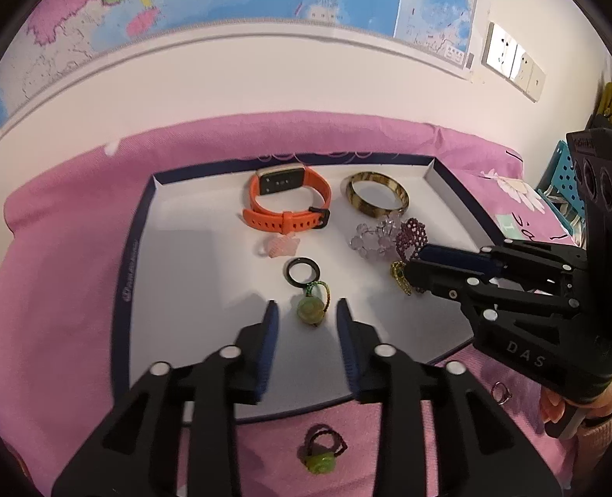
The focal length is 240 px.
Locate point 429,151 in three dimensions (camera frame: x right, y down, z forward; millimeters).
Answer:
(186, -146, 302)

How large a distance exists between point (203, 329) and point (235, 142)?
19.5 centimetres

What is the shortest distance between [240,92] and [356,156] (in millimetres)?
144

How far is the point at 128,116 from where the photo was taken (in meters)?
0.182

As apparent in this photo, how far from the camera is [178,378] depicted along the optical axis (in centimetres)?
6.4

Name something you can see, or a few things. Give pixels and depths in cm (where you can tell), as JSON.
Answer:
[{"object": "pink cloth", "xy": [72, 228]}, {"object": "teal perforated rack", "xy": [563, 178]}, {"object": "pale wall", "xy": [266, 85], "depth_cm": 21.3}]

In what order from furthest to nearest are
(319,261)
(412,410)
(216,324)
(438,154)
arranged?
(438,154)
(319,261)
(216,324)
(412,410)

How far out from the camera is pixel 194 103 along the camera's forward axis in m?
0.204

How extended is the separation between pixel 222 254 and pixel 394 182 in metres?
0.176

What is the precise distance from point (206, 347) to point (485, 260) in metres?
0.171

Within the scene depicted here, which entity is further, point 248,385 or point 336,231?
point 336,231

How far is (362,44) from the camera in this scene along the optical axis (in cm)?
19.2

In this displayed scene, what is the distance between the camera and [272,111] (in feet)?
0.781

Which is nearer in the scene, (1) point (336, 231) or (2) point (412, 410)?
(2) point (412, 410)

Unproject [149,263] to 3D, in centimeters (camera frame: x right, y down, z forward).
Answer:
(-11.1, 1.1, 14.2)

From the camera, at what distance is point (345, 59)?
205 millimetres

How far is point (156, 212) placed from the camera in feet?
0.560

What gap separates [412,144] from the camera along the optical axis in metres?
0.288
